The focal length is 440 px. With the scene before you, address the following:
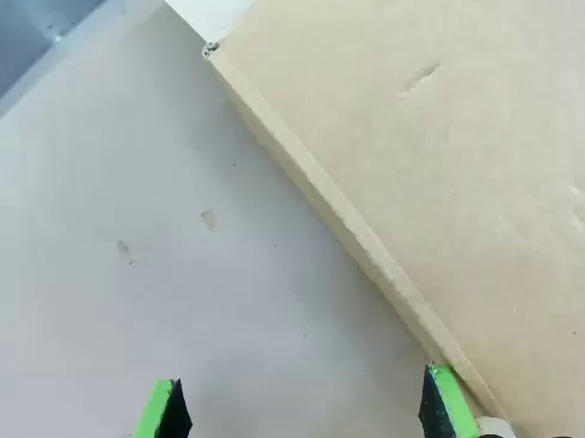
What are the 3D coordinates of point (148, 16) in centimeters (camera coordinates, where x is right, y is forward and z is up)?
(-10.6, 29.6, 15.6)

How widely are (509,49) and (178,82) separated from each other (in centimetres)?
22.0

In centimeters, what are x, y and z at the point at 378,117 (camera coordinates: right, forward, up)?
(2.7, 13.2, 3.2)

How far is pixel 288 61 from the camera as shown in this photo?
14.6cm

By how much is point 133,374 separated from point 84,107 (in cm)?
19.1

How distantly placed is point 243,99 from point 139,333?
16.4cm

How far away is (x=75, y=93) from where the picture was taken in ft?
0.956

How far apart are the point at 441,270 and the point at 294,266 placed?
12.4 centimetres

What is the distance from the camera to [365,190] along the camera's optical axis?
13.6 centimetres

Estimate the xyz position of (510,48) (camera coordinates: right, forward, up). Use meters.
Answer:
(0.066, 0.114, 0.052)

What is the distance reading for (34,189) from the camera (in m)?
0.280

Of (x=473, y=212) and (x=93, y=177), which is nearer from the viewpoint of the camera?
(x=473, y=212)

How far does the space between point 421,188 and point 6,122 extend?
32.9 centimetres

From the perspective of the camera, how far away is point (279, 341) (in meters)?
0.235

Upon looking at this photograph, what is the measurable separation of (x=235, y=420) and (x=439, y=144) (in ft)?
0.618

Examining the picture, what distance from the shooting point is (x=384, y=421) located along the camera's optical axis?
0.218 meters

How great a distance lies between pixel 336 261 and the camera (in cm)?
24.0

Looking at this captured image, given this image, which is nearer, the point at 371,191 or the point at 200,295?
the point at 371,191

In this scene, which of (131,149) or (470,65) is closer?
(470,65)

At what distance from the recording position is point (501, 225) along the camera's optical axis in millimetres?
118

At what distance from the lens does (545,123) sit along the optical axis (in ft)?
0.364
